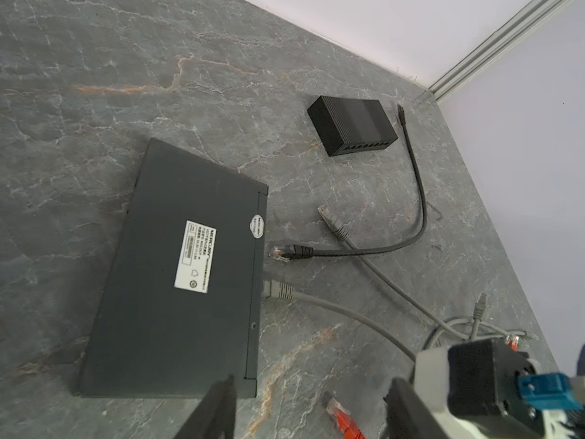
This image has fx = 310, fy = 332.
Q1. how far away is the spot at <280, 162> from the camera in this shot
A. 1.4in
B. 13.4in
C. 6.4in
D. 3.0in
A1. B.

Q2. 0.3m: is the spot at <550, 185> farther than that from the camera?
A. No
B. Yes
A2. B.

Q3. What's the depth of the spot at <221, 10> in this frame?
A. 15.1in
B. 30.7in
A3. A.

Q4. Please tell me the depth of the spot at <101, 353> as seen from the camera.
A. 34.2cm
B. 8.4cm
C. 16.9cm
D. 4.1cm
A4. C.

